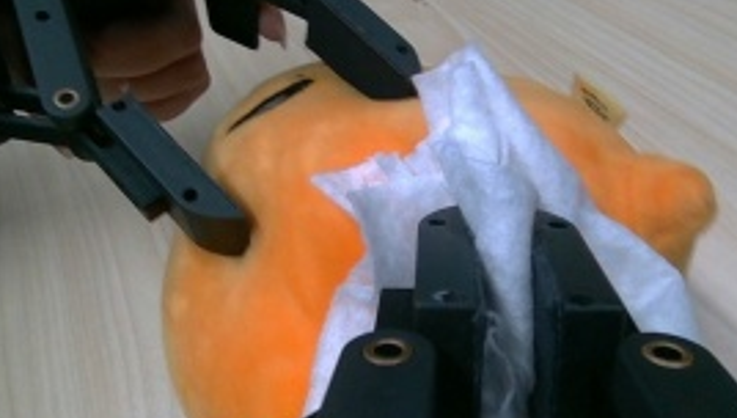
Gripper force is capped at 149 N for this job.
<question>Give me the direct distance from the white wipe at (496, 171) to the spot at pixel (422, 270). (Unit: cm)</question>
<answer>2.7</answer>
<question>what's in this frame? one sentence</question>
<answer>A black gripper holds a white wipe against an orange plush toy while a second black gripper touches the toy from the upper left.</answer>
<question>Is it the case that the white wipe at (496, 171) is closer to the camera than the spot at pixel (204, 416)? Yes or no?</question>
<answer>Yes.</answer>
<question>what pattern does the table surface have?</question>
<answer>light wood grain</answer>
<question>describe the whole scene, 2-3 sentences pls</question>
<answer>An orange plush toy lies on a pale wood-grain surface with a white wipe bunched up on top of it. A black gripper at the bottom pinches the wipe, and another black gripper reaches in from the upper left with its jaws on the toy. Part of a person's hand is visible behind that second gripper.</answer>
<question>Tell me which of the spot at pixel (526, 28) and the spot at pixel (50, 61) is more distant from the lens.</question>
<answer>spot at pixel (526, 28)</answer>
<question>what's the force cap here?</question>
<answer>149 N</answer>
